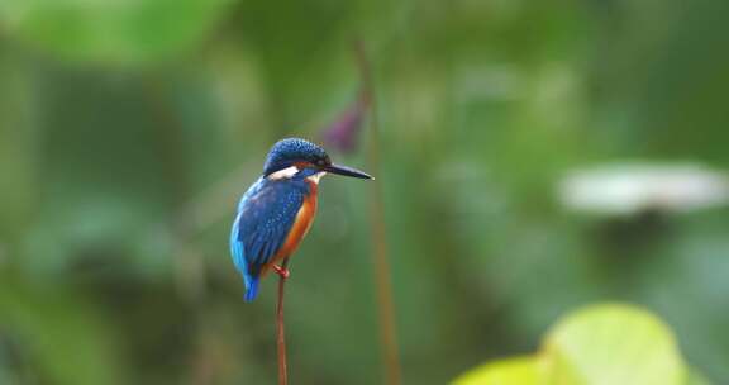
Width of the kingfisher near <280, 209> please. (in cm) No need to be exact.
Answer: Best guess: 5 cm.
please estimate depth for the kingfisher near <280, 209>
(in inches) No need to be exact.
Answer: I'd estimate 46 in.
